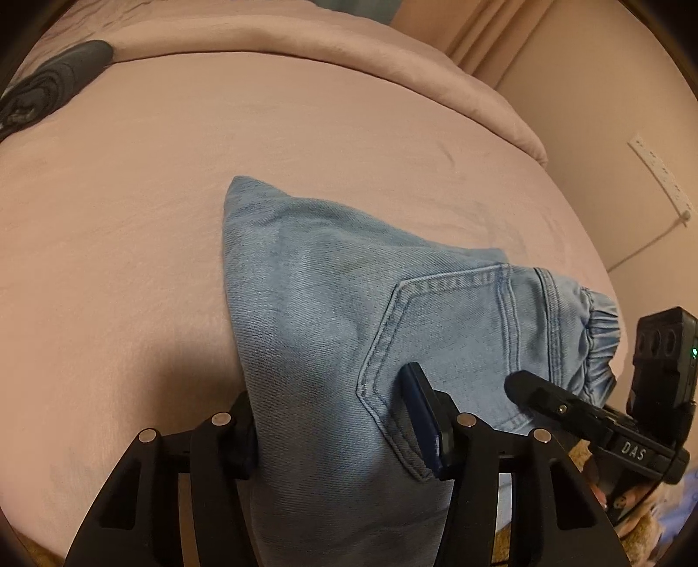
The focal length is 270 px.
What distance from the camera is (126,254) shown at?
0.111 meters

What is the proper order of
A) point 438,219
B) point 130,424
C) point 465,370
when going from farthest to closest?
1. point 438,219
2. point 465,370
3. point 130,424

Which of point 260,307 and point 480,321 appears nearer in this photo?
point 260,307

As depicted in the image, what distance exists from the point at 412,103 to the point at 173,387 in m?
0.531

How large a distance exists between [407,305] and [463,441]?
0.226 feet

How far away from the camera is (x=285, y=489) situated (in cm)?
7.9

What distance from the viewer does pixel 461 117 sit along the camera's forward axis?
479 millimetres

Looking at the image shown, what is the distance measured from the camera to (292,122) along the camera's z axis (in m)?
0.221

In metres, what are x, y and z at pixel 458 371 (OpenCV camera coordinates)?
(0.058, 0.039, 0.128)

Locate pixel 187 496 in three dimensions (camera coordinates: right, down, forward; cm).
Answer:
(-6.5, 8.2, 7.3)

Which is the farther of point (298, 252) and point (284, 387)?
point (298, 252)

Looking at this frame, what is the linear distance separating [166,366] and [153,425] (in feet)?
0.093

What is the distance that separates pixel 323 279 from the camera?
0.390 ft

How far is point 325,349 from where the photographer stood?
0.349ft

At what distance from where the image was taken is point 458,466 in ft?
0.197

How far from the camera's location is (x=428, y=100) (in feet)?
1.463

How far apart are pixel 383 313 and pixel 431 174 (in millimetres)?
209
